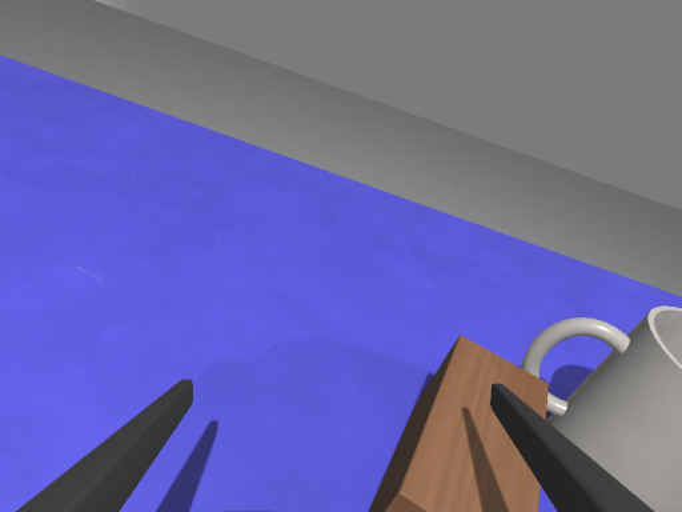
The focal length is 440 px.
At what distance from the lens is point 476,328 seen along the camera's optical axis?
0.345 meters

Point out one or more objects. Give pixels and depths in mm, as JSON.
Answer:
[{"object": "mug", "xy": [626, 403], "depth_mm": 216}, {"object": "block", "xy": [464, 442], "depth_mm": 175}]

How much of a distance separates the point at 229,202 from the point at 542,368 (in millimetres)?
290

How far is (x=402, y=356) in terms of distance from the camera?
29.6 centimetres

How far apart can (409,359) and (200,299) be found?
0.145 m

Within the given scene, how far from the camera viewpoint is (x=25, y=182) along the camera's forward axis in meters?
0.329

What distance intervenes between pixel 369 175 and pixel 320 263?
263.0 centimetres

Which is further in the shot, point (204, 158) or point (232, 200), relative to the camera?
point (204, 158)

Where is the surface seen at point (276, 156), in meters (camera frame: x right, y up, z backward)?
(-0.073, 0.112, -0.491)

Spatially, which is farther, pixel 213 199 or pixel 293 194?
pixel 293 194

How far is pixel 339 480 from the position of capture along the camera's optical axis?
0.215 metres

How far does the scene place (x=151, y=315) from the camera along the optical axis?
26.3 centimetres

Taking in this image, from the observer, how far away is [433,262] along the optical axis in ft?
1.335

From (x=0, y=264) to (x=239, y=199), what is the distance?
0.184 meters

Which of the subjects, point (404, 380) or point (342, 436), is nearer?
point (342, 436)

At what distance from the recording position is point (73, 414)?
20.4cm

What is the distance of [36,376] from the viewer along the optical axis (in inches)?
8.38

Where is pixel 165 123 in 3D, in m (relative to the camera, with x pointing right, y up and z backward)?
(-0.192, 0.145, -0.478)
